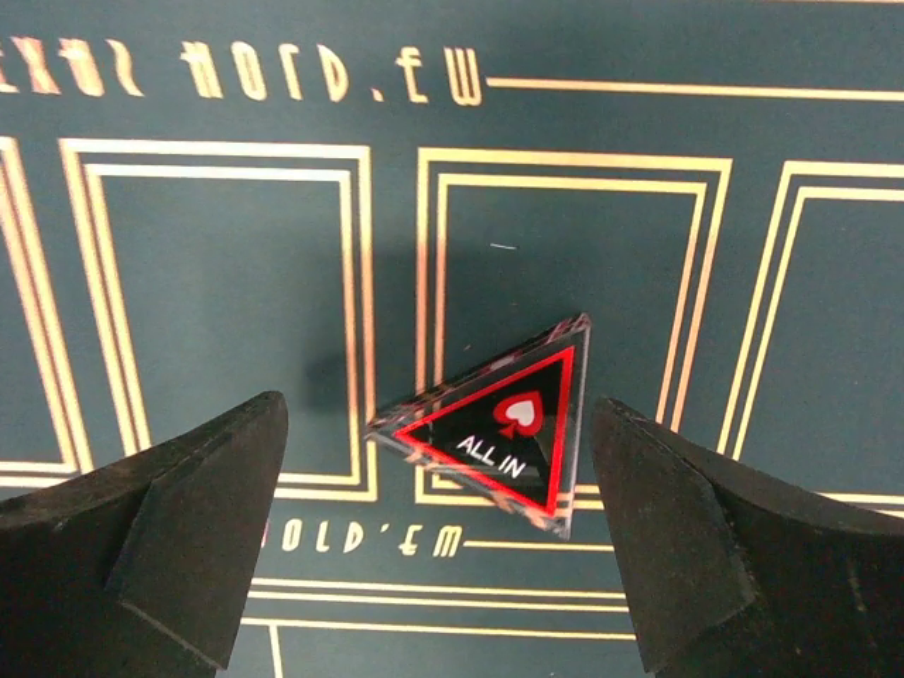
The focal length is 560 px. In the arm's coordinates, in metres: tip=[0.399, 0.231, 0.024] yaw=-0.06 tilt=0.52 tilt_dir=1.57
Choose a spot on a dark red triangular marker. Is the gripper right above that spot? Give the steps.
Dark red triangular marker: pixel (502, 431)
Where the gripper would land: (439, 393)
Error right in the picture: about 0.019 m
Error up in the picture: about -0.011 m
Picture right, in the arm's axes = (cos(yaw), sin(yaw)) = (cos(-0.06), sin(-0.06)) = (0.998, -0.060)
Picture up, in the arm's axes = (-sin(yaw), cos(yaw)) = (0.060, 0.998)
Move = error right * picture right + error up * picture up = 0.019 * (0.998, -0.060) + (-0.011) * (0.060, 0.998) = (0.018, -0.012) m
Target = tip + move = (0.399, 0.231) + (0.018, -0.012) = (0.417, 0.219) m
Distance to move = sqrt(0.018^2 + (-0.012)^2) = 0.022 m
Lined up (within 0.02 m)? 0.022 >= 0.02, so no
